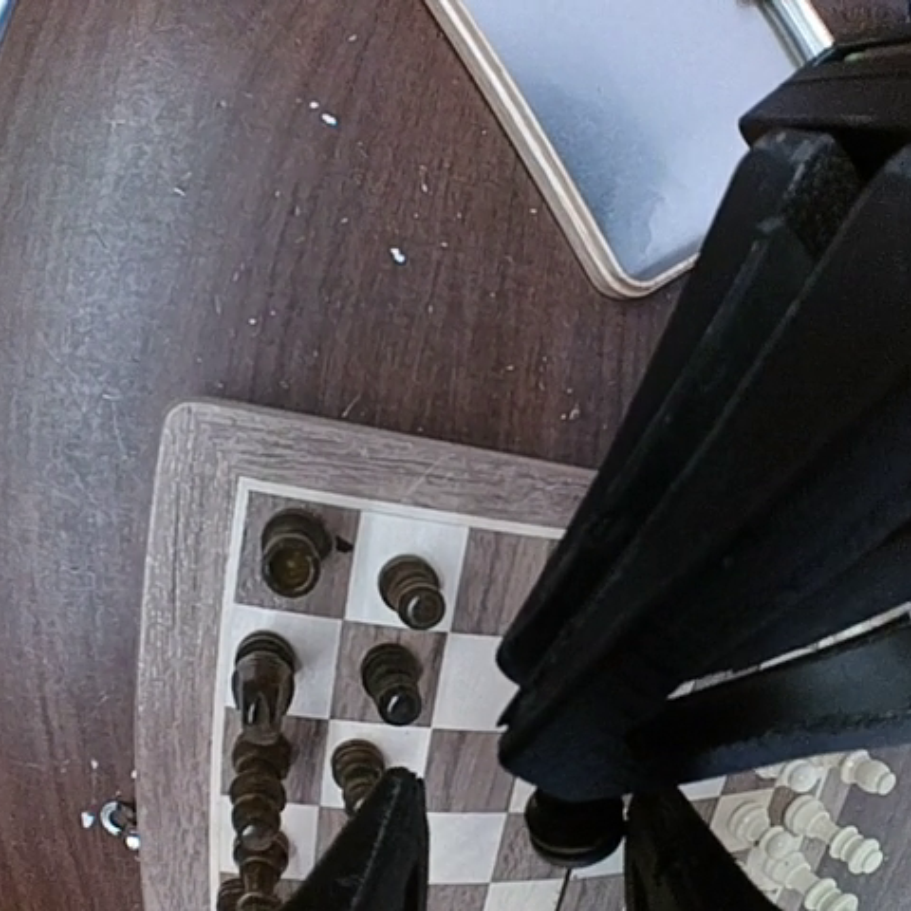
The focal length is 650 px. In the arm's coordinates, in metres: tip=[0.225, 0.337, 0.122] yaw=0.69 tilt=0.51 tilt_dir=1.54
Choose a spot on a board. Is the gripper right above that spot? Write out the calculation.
Board: pixel (486, 517)
Spot straight below the gripper: (525, 795)
Offset right in the image ~ 0.021 m, after correcting for the viewing angle (in raw pixels, the point is left of the landing spot)
Offset up in the image ~ 0.033 m
Image right, in the arm's axes = (cos(yaw), sin(yaw)) = (cos(0.69), sin(0.69)) = (0.771, 0.637)
Image up, in the arm's axes = (-sin(yaw), cos(yaw)) = (-0.637, 0.771)
Move = offset right * image right + offset up * image up = 0.021 * (0.771, 0.637) + 0.033 * (-0.637, 0.771) = (-0.005, 0.039) m
Target = tip + move = (0.225, 0.337) + (-0.005, 0.039) = (0.220, 0.376) m
Length of the move = sqrt((-0.005)**2 + 0.039**2) = 0.039 m
Lined up (within 0.02 m)? 0.039 >= 0.02, so no
